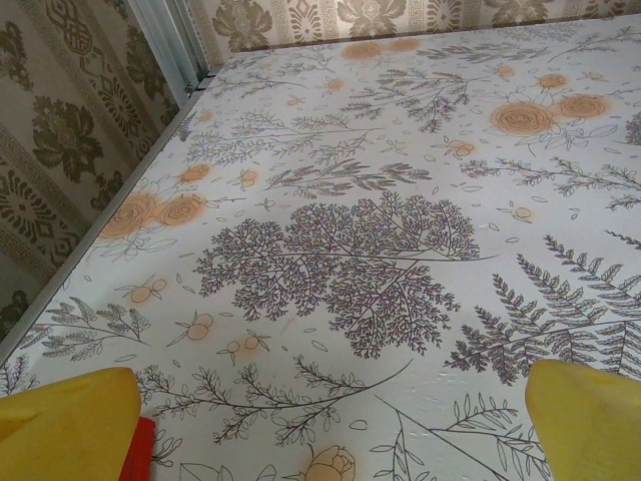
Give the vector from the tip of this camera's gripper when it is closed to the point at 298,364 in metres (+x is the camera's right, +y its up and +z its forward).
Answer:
(-0.013, -0.021, 0.081)

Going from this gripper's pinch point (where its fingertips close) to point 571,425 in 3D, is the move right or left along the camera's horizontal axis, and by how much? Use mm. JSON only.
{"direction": "right", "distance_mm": 48}

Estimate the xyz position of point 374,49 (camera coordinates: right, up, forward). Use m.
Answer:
(0.049, 0.187, 0.378)

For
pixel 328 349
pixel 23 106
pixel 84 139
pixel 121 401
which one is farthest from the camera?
pixel 84 139

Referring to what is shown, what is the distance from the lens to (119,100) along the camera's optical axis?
1.246 feet

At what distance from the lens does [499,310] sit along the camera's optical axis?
17.6cm

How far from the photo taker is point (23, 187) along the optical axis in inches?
11.41

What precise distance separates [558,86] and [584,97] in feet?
0.071

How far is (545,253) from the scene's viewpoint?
0.192m

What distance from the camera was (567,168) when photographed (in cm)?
22.8

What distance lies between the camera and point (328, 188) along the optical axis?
0.252 m

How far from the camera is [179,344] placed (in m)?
0.192

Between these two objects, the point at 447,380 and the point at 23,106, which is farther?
the point at 23,106

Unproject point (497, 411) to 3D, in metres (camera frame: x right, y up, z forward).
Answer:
(0.067, -0.065, 0.149)

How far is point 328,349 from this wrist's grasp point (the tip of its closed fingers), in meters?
0.085

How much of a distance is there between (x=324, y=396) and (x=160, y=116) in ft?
1.276

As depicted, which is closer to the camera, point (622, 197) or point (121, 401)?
point (121, 401)

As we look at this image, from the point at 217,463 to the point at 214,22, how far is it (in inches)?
17.25

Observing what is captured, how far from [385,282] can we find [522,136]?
145 millimetres

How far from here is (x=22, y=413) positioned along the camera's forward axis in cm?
7.2

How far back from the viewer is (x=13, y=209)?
28.3cm

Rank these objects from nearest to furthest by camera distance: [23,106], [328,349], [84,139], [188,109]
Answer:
1. [328,349]
2. [23,106]
3. [84,139]
4. [188,109]

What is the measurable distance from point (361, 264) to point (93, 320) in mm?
149

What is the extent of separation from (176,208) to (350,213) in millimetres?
120

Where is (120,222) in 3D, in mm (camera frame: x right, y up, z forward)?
(-138, 12, 264)

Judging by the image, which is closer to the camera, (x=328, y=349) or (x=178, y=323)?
(x=328, y=349)

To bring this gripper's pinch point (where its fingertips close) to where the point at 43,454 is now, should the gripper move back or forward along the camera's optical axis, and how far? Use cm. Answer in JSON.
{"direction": "back", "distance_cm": 2.8}
